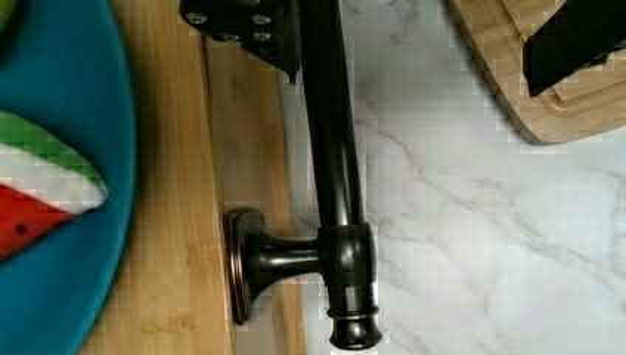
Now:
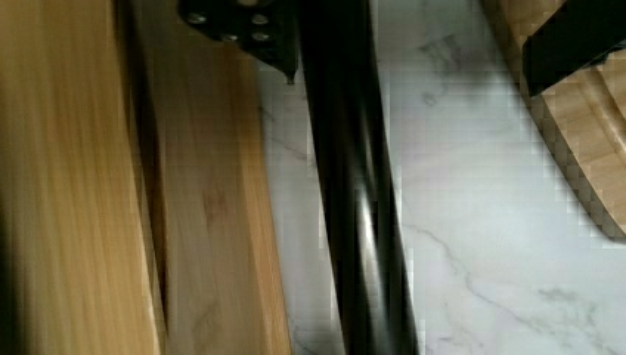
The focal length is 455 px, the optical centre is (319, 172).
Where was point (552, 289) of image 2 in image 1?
[483, 178]
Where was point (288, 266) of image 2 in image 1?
[291, 162]
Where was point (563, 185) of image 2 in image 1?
[492, 102]
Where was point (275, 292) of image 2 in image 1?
[280, 174]
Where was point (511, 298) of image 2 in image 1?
[452, 185]
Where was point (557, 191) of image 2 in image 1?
[486, 107]
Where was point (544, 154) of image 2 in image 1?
[478, 79]
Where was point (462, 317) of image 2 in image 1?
[416, 199]
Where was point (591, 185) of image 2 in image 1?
[505, 95]
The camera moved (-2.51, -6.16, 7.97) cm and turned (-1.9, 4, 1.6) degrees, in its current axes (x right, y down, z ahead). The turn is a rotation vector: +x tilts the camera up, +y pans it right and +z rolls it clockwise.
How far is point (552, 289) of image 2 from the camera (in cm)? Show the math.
Match in image 1: (483, 178)
Lens distortion: small
Corrected for the turn = (483, 178) rotated by (1.9, -4, -1.6) degrees = (448, 159)
Parallax in y = 159 − 289 = -130 px
Pixels from centre = 159 − 172 = -13 px
Depth = (focal length × move down − pixels from centre × move ahead) / parallax = (455 × (-6.16) − (-13) × 7.97) / (-130) = (-2802.8 − (-103.61)) / (-130) = -2699.19 / (-130) = 20.8 cm
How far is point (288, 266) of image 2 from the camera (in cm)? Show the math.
Match in image 1: (291, 162)
Lens distortion: small
Corrected for the turn = (291, 162) rotated by (1.9, -4, -1.6) degrees = (258, 148)
Parallax in y = 148 − 266 = -118 px
Pixels from centre = 148 − 172 = -24 px
Depth = (focal length × move down − pixels from centre × move ahead) / parallax = (455 × (-6.16) − (-24) × 7.97) / (-118) = (-2802.8 − (-191.28)) / (-118) = -2611.52 / (-118) = 22.1 cm
